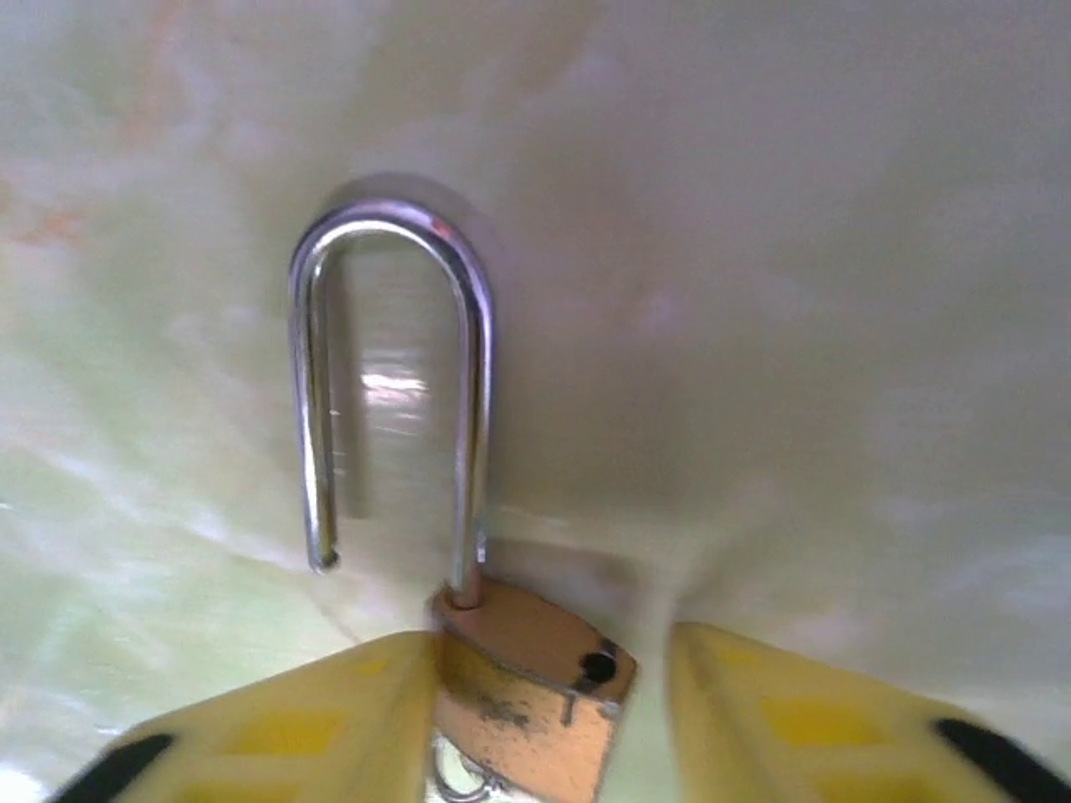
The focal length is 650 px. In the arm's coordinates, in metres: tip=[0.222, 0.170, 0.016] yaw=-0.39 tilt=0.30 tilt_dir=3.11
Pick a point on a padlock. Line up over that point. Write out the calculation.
Padlock: at (527, 686)
Spot straight below the gripper: (552, 657)
Offset right in the picture ~ -0.001 m
Offset up in the picture ~ 0.004 m
Picture right, in the arm's axes = (cos(yaw), sin(yaw)) = (cos(-0.39), sin(-0.39)) = (0.925, -0.380)
Picture up, in the arm's axes = (-sin(yaw), cos(yaw)) = (0.380, 0.925)
Move = offset right * picture right + offset up * picture up = -0.001 * (0.925, -0.380) + 0.004 * (0.380, 0.925) = (0.001, 0.004) m
New position = tip + move = (0.222, 0.170) + (0.001, 0.004) = (0.223, 0.174) m
Length of the move = sqrt(0.001**2 + 0.004**2) = 0.004 m
Lined up to begin with (within 0.02 m)? 0.004 < 0.02, so yes
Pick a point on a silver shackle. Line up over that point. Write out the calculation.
Silver shackle: at (390, 218)
Spot straight below the gripper: (552, 657)
Offset right in the picture ~ -0.017 m
Offset up in the picture ~ 0.061 m
Picture right, in the arm's axes = (cos(yaw), sin(yaw)) = (cos(-0.39), sin(-0.39)) = (0.925, -0.380)
Picture up, in the arm's axes = (-sin(yaw), cos(yaw)) = (0.380, 0.925)
Move = offset right * picture right + offset up * picture up = -0.017 * (0.925, -0.380) + 0.061 * (0.380, 0.925) = (0.007, 0.063) m
New position = tip + move = (0.222, 0.170) + (0.007, 0.063) = (0.229, 0.233) m
Length of the move = sqrt(0.007**2 + 0.063**2) = 0.063 m
Lined up to begin with (within 0.02 m)? 0.063 >= 0.02, so no
